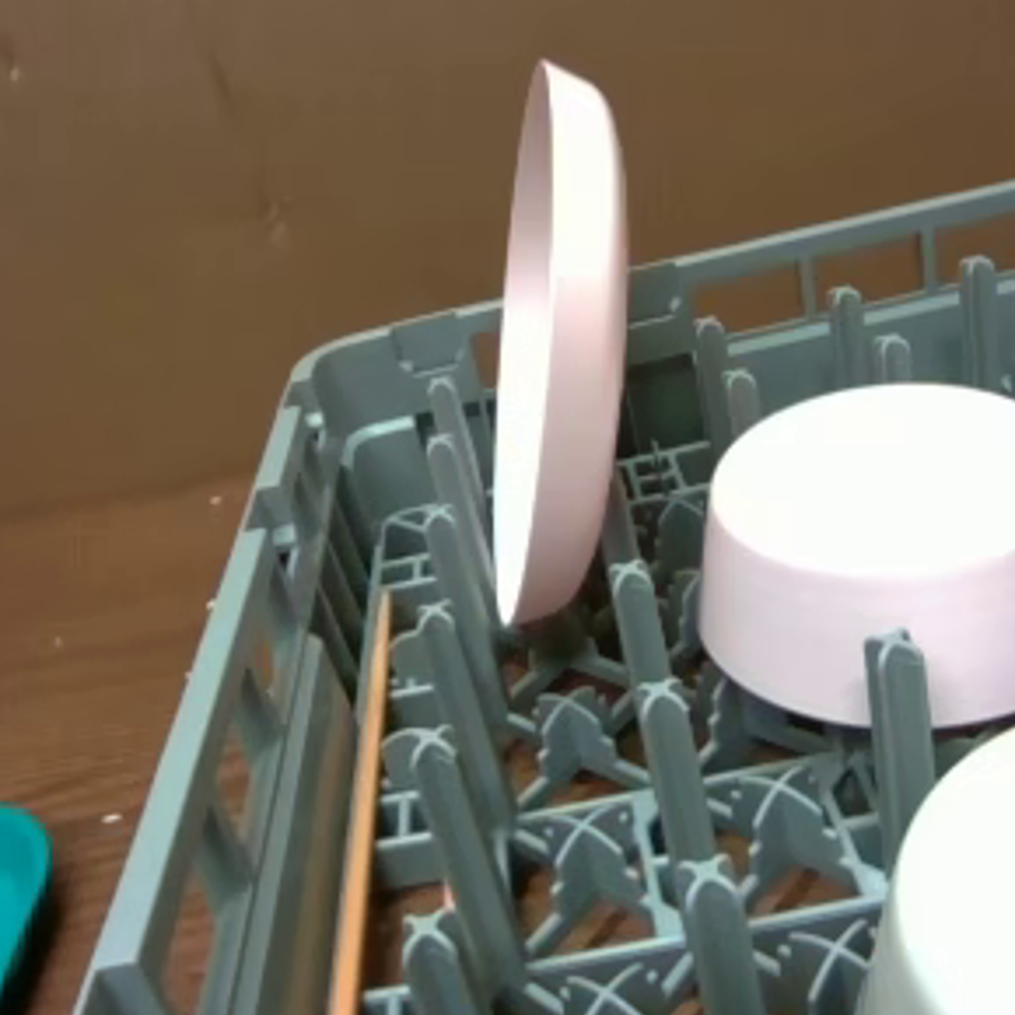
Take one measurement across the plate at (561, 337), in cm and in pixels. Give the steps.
Real size: about 14.8 cm
Opposite edges: (538, 616), (586, 82)
Size in the image = sqrt((586 - 538)^2 + (616 - 82)^2) = 536 px
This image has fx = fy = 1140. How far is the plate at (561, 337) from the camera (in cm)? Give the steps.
Depth = focal length * real size / size in the image = 1140 * 14.8 / 536 = 31.5 cm
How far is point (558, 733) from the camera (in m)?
0.343
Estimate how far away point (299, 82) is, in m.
0.561
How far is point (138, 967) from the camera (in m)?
0.206
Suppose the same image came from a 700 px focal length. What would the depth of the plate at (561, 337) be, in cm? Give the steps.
Depth = focal length * real size / size in the image = 700 * 14.8 / 536 = 19.3 cm
